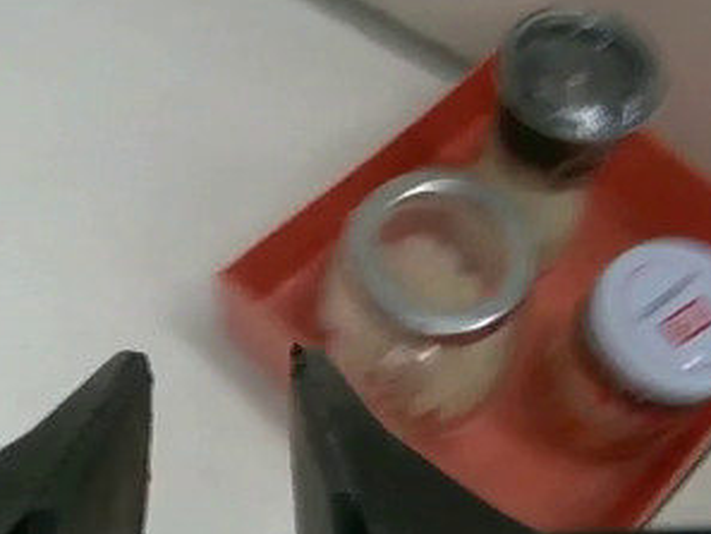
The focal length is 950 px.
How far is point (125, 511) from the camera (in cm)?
11.9
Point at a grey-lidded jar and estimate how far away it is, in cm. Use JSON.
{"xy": [580, 77], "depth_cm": 35.0}
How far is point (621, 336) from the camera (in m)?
0.34
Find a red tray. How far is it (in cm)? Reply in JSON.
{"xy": [649, 192], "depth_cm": 44.7}
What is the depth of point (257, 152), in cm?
48.8
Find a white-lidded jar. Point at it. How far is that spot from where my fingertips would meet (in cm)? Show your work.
Where the fingertips would meet: at (220, 369), depth ≈ 14.9 cm
White-lidded jar: at (671, 324), depth ≈ 34.1 cm
Forward = object depth − fingertip depth = 34.1 − 14.9 = 19.2 cm
Right of the fingertips ≈ 15.6 cm
Down from the fingertips ≈ 0.9 cm
Total distance = √(forward² + right² + down²) = √(19.2² + 15.6² + 0.9²) = 24.8 cm
